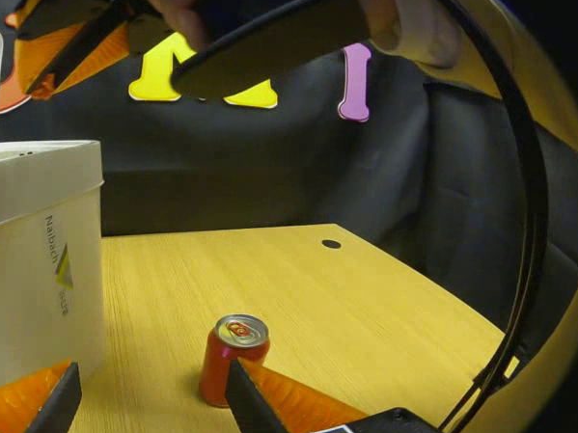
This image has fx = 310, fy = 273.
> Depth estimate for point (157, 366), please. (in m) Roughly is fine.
Approximately 0.30 m
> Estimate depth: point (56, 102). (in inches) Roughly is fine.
Approximately 17 in
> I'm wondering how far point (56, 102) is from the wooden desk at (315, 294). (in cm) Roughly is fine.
Approximately 63 cm
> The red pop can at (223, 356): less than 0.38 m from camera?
Yep
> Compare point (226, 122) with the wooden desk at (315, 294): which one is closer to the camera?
The wooden desk at (315, 294)
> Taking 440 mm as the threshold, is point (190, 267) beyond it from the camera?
Yep
